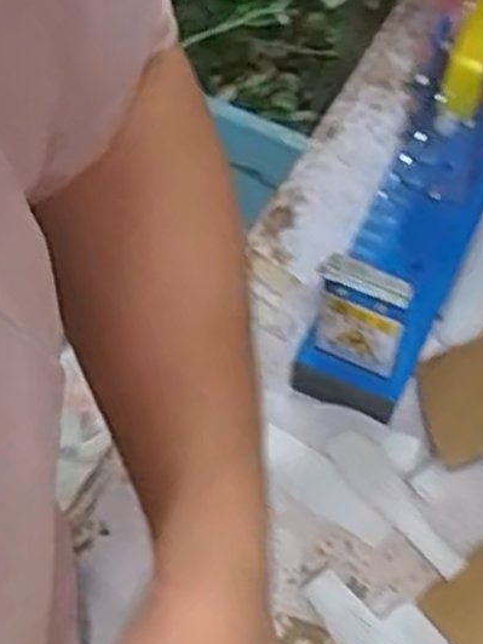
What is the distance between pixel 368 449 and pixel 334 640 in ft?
0.325

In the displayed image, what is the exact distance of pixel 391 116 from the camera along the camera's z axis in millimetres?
629

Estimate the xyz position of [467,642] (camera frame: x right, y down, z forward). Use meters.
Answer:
(0.114, 0.160, 0.469)

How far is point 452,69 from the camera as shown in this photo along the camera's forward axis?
1.601ft

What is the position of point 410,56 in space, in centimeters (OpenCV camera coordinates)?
(10.8, -16.7, 64.5)

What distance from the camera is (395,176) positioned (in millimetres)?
583

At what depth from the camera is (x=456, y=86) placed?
491 mm

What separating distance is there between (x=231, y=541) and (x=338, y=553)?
174 mm

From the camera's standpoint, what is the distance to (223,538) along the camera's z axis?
0.337m

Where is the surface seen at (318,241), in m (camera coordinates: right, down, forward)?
(0.045, -0.046, 0.576)

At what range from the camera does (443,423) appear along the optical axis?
0.514m

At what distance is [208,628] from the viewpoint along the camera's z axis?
1.081ft

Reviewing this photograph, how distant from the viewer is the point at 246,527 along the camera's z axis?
34.0 centimetres

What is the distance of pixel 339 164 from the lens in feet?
2.022

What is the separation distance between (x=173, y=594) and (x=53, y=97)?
16.9 cm
